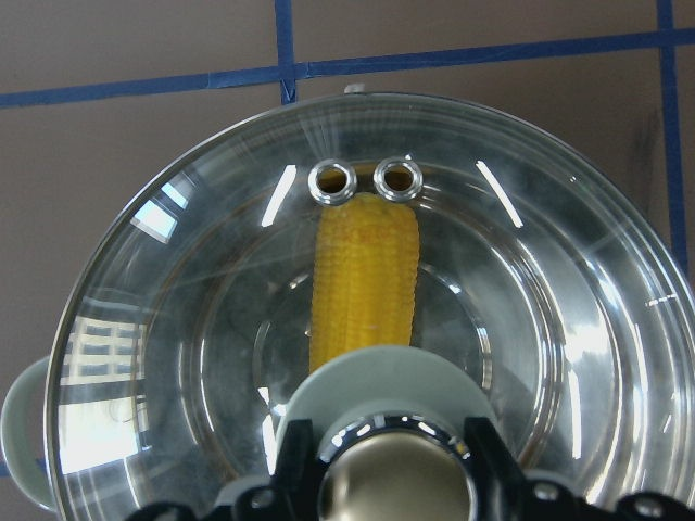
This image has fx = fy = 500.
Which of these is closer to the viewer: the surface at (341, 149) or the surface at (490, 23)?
The surface at (341, 149).
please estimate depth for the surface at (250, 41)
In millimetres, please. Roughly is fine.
315 mm.
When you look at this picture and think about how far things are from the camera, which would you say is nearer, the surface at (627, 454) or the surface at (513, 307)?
The surface at (627, 454).
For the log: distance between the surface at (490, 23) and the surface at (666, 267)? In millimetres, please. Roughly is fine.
201 mm.
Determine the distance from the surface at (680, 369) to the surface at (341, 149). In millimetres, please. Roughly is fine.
163 mm.
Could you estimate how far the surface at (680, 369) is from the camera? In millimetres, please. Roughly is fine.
192 mm.
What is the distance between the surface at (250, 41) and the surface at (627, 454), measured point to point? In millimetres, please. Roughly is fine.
302 mm.
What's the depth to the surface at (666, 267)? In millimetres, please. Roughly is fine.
185 mm.
